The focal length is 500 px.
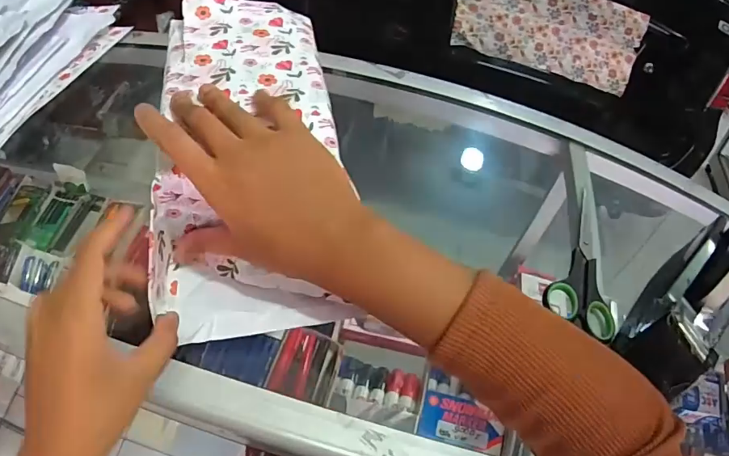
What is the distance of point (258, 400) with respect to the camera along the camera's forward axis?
0.268 metres

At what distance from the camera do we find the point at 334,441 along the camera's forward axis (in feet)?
0.864

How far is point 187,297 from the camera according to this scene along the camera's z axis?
0.304 m

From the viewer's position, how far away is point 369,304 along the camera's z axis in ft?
0.847

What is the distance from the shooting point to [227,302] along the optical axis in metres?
0.299

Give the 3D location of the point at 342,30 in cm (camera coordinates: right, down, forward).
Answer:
(-4.7, -83.9, 201.3)

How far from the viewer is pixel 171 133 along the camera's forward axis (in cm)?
26.4

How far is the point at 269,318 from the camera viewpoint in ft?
0.952

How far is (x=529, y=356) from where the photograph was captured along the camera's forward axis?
244mm

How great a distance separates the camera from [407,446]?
26.9cm
